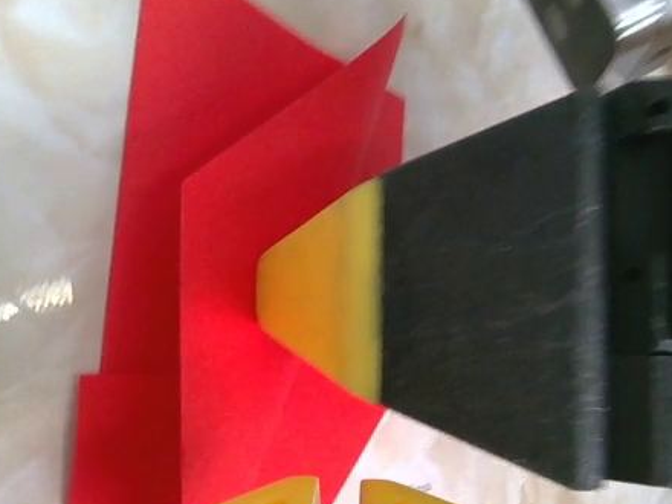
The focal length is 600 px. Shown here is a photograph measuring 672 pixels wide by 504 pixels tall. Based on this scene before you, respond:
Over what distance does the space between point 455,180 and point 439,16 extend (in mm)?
159

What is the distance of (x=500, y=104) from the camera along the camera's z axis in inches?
9.83

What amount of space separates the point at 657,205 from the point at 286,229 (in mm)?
92

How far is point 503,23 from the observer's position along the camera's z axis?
0.258 m

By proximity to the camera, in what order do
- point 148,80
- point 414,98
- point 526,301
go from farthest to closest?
point 414,98 > point 148,80 > point 526,301

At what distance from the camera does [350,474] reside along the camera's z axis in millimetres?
168

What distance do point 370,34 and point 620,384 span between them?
0.473 ft

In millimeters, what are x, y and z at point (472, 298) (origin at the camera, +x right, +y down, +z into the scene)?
(19, 6, 82)

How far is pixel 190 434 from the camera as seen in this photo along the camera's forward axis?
0.131 m

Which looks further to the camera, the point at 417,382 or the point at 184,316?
the point at 184,316

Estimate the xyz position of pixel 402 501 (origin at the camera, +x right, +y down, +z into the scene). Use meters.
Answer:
(0.009, 0.034, 0.079)

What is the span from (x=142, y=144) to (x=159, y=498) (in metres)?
0.076

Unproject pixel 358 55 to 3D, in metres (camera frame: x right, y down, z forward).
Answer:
(0.007, -0.060, 0.187)

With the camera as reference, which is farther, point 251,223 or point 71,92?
point 251,223

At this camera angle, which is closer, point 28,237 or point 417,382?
point 417,382

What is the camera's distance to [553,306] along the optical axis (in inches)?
3.03

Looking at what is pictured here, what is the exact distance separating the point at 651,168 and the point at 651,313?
0.065 feet

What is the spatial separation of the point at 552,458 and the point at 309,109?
0.375 ft

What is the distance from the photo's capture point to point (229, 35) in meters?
0.151

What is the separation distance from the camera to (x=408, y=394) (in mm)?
86

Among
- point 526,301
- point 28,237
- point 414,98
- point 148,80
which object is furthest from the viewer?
point 414,98

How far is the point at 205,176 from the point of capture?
0.139m

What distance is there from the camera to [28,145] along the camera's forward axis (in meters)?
0.114
